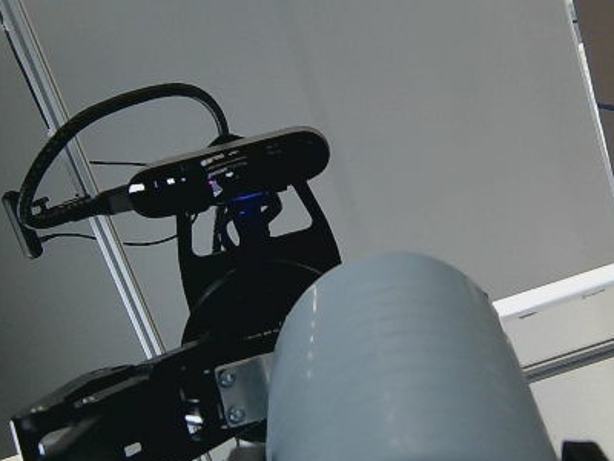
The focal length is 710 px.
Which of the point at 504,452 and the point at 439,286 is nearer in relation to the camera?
the point at 504,452

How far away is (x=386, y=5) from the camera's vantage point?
2.269 meters

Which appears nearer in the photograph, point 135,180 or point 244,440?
point 244,440

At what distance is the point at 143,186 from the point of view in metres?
0.309

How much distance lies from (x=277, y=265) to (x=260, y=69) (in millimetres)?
2121

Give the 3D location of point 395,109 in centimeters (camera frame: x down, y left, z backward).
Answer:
(-40.2, -29.4, -235.8)

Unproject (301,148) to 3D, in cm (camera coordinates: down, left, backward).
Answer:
(-3.6, 0.2, -30.9)

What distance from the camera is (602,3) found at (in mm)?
1083

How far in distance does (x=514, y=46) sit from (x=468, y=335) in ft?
7.612

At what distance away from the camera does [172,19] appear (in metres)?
2.305

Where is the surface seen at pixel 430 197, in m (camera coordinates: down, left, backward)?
(-0.114, -0.425, -2.433)

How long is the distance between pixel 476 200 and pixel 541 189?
226mm

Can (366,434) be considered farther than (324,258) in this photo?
No

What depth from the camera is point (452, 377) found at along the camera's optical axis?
132mm

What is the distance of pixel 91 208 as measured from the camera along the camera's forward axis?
0.377 metres

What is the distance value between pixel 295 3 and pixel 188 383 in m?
2.180

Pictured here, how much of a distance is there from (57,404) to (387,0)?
221.1cm

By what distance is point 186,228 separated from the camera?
0.312 meters

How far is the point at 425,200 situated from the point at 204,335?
2.221 m

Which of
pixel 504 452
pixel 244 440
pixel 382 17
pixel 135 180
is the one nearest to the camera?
pixel 504 452

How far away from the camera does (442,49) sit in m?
2.300

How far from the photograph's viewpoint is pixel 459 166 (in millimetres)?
2401

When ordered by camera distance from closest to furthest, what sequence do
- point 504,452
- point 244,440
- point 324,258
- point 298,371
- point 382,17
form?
1. point 504,452
2. point 298,371
3. point 244,440
4. point 324,258
5. point 382,17
